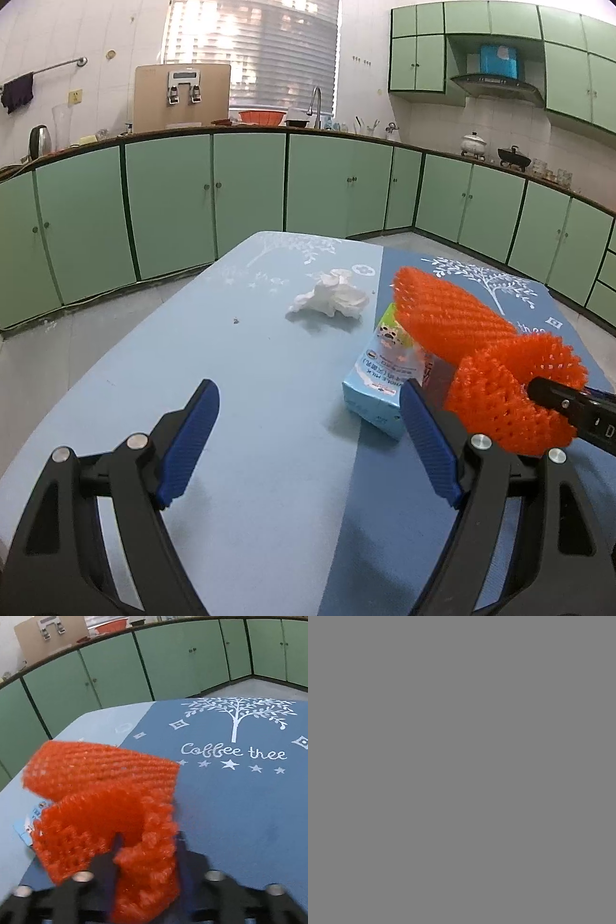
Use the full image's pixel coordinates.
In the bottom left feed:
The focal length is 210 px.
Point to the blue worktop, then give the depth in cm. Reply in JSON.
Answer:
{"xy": [265, 824], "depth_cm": 14.8}

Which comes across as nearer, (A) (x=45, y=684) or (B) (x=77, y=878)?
(B) (x=77, y=878)

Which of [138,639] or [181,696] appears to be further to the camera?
[181,696]

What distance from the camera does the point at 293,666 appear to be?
154.1 centimetres

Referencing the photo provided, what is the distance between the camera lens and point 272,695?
1596mm

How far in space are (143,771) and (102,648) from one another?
1.48 meters

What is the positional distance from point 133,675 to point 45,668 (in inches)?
26.35

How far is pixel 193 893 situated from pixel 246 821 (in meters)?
0.11

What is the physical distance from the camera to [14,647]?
129.0 cm

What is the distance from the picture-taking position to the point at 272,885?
0.06 metres

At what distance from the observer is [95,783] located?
0.472ft

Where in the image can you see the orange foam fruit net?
[111,824]

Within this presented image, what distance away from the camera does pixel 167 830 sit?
0.323ft

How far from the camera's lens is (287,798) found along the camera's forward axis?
0.529ft

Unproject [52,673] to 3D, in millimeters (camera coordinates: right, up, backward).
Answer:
(-699, 687, -1196)

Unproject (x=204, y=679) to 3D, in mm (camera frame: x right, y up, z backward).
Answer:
(489, 872, -1815)

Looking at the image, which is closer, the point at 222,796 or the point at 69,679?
the point at 222,796

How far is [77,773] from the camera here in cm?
14.7

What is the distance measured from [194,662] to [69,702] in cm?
114.0
